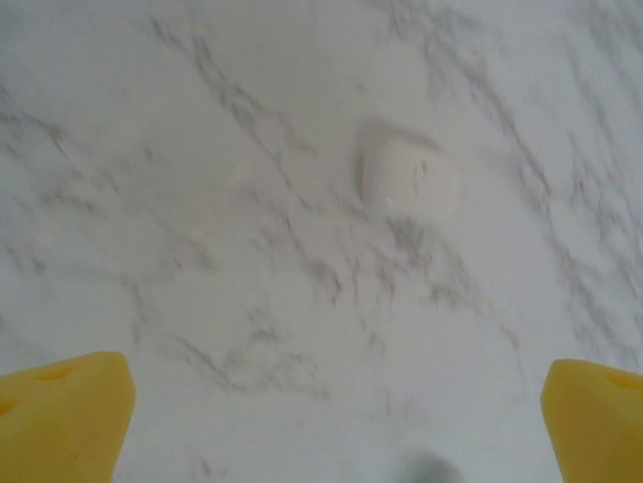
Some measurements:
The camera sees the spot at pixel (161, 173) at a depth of 201 mm.
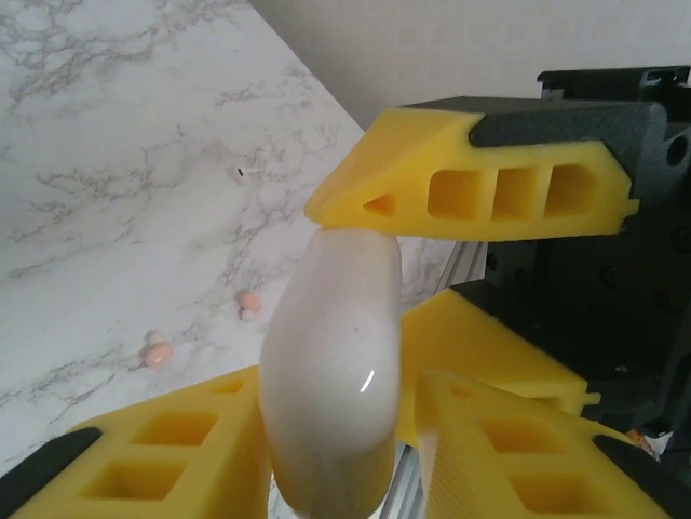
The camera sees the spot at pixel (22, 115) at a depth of 347 mm.
